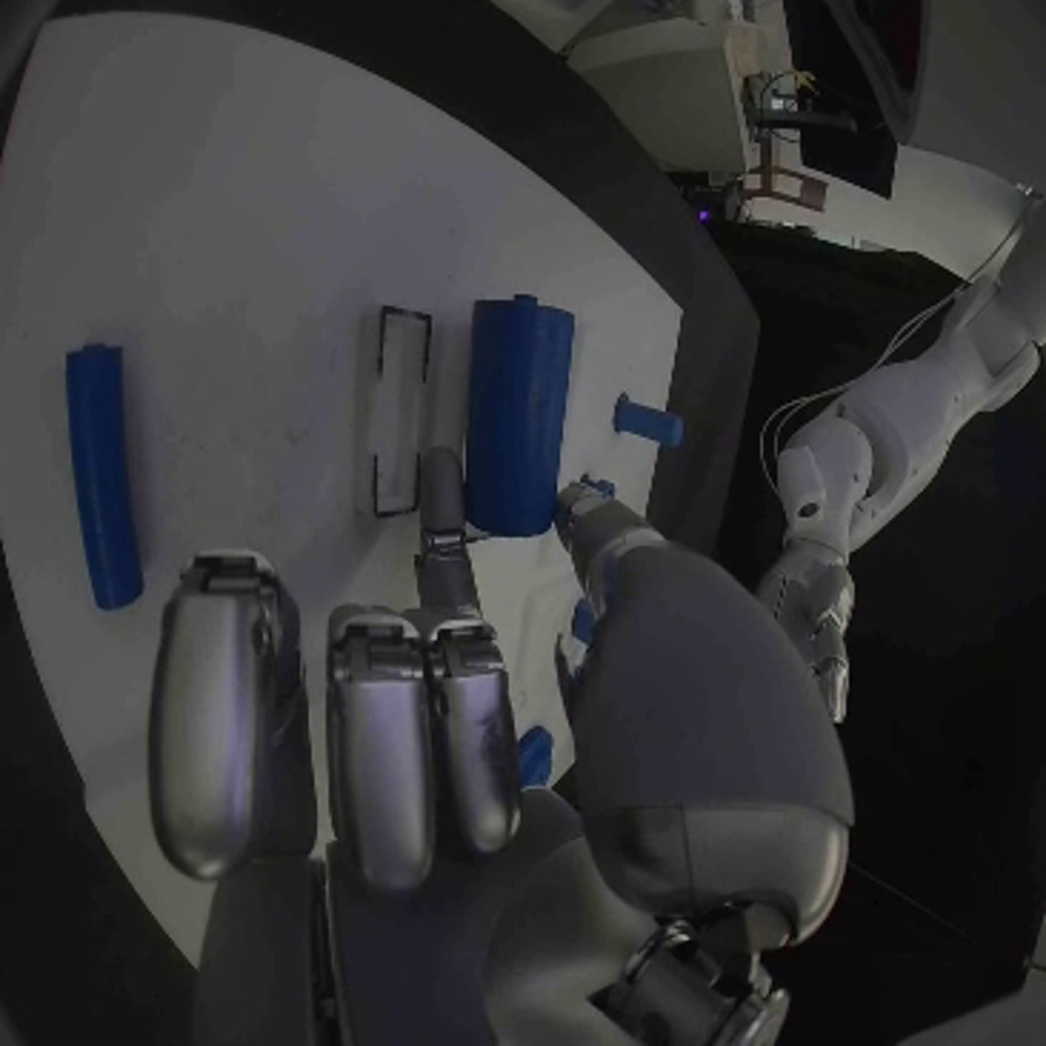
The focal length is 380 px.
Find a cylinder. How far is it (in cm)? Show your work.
Position in the image: (518, 358)
Edges: (469, 412), (560, 419)
Size in pixels = sqrt((560 - 469)^2 + (419 - 412)^2) = 91 px
True size: about 3.0 cm
Distance from the camera = focal length * true size / size in pixels = 380 * 3.0 / 91 = 12.5 cm
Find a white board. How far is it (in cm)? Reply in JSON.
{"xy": [281, 198], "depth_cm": 7.7}
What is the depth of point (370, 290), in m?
0.108
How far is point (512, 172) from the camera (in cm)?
13.0
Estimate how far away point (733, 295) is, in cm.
39.0
